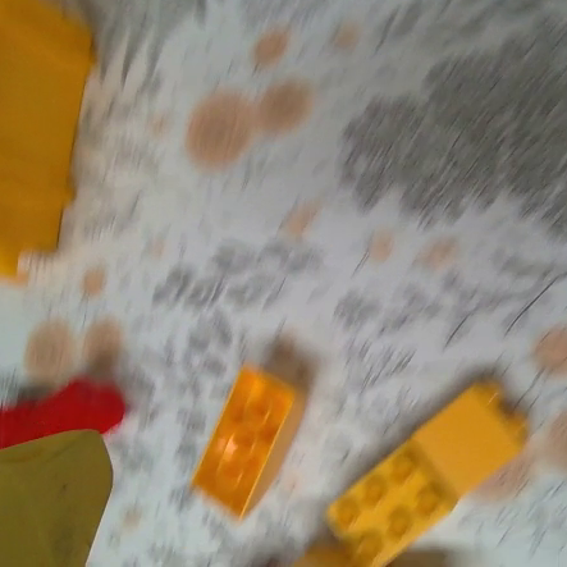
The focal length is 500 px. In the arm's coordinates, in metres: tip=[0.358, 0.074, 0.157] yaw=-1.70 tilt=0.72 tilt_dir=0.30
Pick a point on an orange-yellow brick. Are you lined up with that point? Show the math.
Orange-yellow brick: at (469, 439)
Spot straight below the gripper: (454, 400)
Offset right in the picture ≈ 0.005 m
Offset up in the picture ≈ -0.016 m
Picture right, in the arm's axes = (cos(yaw), sin(yaw)) = (cos(-1.70), sin(-1.70)) = (-0.129, -0.992)
Picture up, in the arm's axes = (-sin(yaw), cos(yaw)) = (0.992, -0.129)
Move = offset right · picture right + offset up · picture up = 0.005 · (-0.129, -0.992) + (-0.016) · (0.992, -0.129) = (-0.017, -0.003) m
New position = tip + move = (0.358, 0.074) + (-0.017, -0.003) = (0.341, 0.071) m
Length of the move = √((-0.017)² + (-0.003)²) = 0.017 m
Lined up (within 0.02 m)? 0.017 < 0.02, so yes
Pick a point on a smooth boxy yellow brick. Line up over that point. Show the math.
Smooth boxy yellow brick: at (261, 416)
Spot straight below the gripper: (454, 400)
Offset right in the picture ≈ -0.089 m
Offset up in the picture ≈ -0.008 m
Picture right, in the arm's axes = (cos(yaw), sin(yaw)) = (cos(-1.70), sin(-1.70)) = (-0.129, -0.992)
Picture up, in the arm's axes = (-sin(yaw), cos(yaw)) = (0.992, -0.129)
Move = offset right · picture right + offset up · picture up = -0.089 · (-0.129, -0.992) + (-0.008) · (0.992, -0.129) = (0.004, 0.089) m
New position = tip + move = (0.358, 0.074) + (0.004, 0.089) = (0.362, 0.163) m
Length of the move = √(0.004² + 0.089²) = 0.089 m
Lined up already (within 0.02 m)? 0.089 ≥ 0.02, so no
